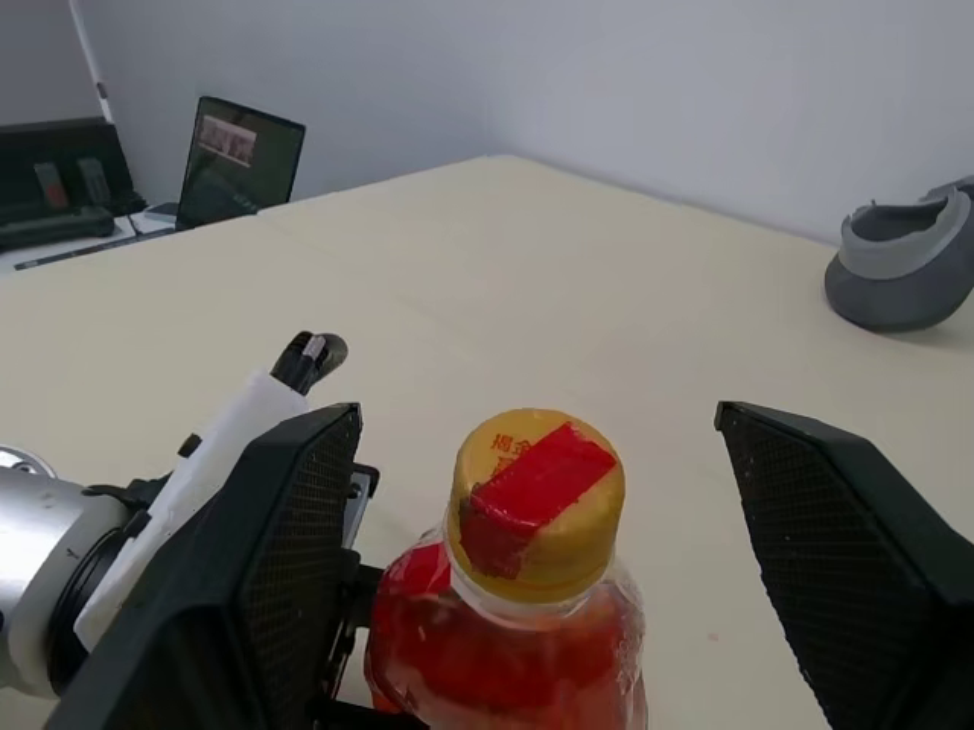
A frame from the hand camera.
**Question:** How wide is the cap seen at [539, 479], for grasping purposes?
**Answer:** 2.6 cm

**Question:** Along the viewing direction, how far away is the drink?
**Answer:** 9.7 cm

**Question:** How far from the camera would you say the cap seen at [539, 479] is?
**Answer:** 9.1 cm

